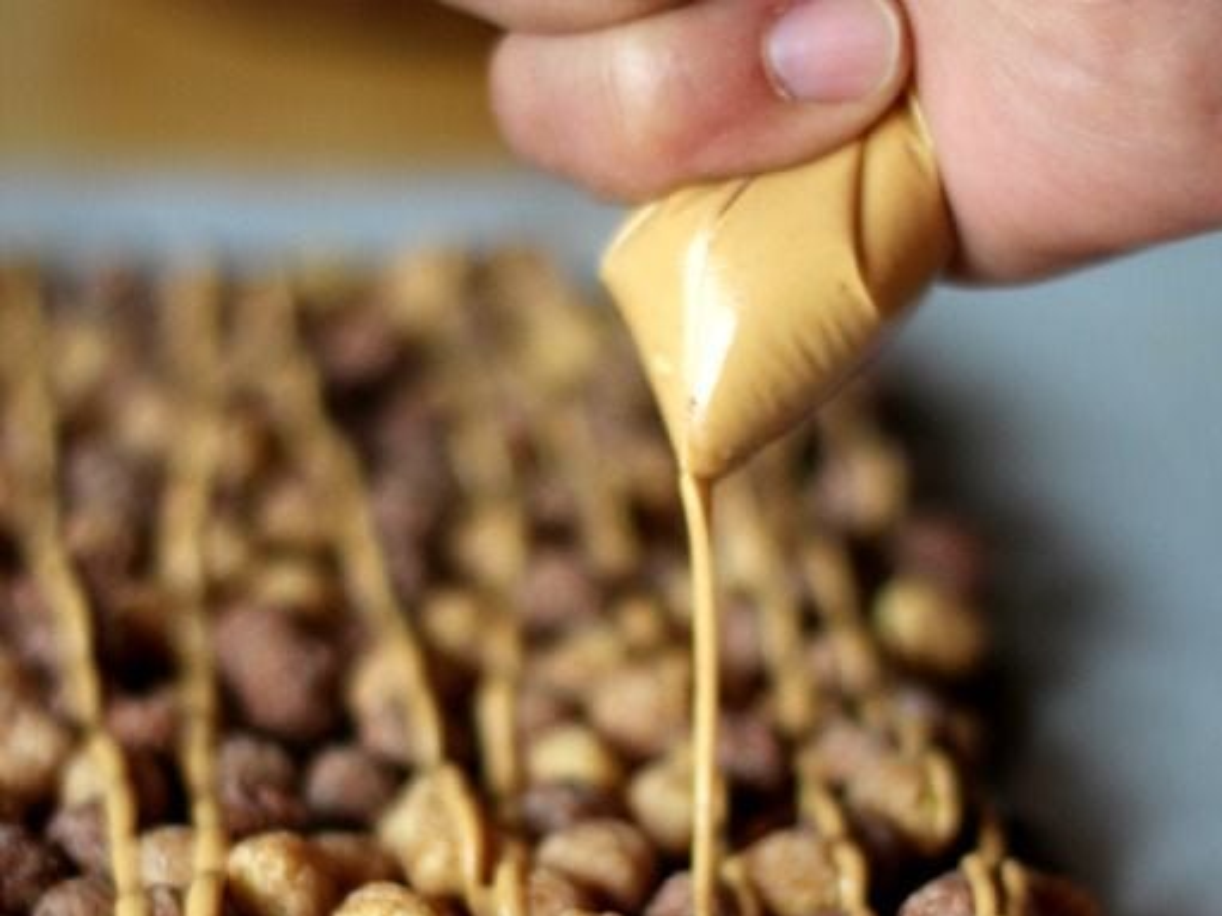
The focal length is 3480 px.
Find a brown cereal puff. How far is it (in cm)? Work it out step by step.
Position in the image: (278, 673)
Endpoints: (228, 611), (326, 733)
Size in the image = √((326 - 228)² + (733 - 611)²) = 156 px
Actual size ≈ 1.6 cm
Depth = focal length × actual size / size in the image = 3480 × 1.6 / 156 = 35.7 cm
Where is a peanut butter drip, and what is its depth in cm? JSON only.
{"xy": [484, 874], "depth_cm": 33.2}
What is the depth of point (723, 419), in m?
0.310
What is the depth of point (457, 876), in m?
0.333
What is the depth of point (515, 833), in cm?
34.3
